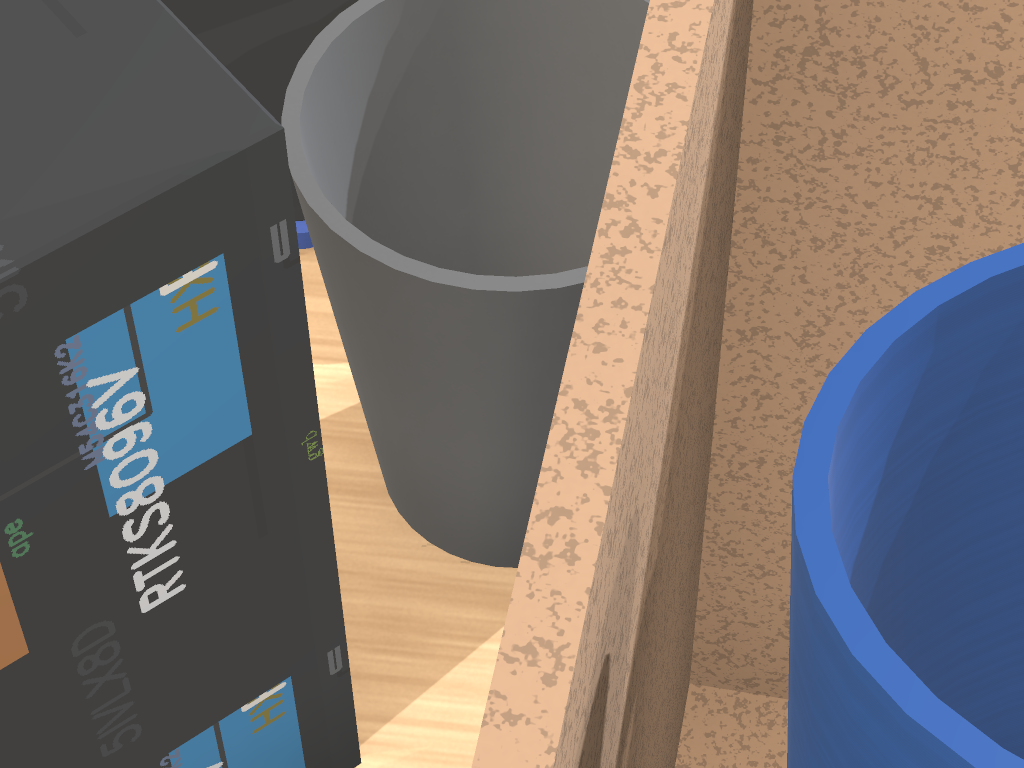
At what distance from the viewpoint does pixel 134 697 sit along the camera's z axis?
0.365m

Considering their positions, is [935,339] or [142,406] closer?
[935,339]

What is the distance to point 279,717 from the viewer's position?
1.306ft

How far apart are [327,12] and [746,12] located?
25.6cm

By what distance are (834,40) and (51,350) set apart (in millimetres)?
106

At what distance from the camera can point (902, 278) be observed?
0.338 metres

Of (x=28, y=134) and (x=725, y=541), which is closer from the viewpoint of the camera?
(x=28, y=134)

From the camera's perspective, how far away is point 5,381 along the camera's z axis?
0.298 meters

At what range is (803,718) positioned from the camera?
20.9 cm

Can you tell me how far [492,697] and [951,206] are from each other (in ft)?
0.527

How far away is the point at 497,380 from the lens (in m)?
0.395

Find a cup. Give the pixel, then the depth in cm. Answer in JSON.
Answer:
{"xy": [470, 190], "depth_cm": 45.0}

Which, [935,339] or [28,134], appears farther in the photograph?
[28,134]

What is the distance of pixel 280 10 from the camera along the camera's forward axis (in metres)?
0.534

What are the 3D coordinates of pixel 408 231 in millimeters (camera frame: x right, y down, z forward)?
(-19, -28, 448)

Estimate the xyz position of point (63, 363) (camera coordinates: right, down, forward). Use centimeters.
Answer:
(-5.6, -0.3, 30.3)

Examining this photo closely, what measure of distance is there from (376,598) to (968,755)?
10.86 inches

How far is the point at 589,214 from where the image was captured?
1.481 ft
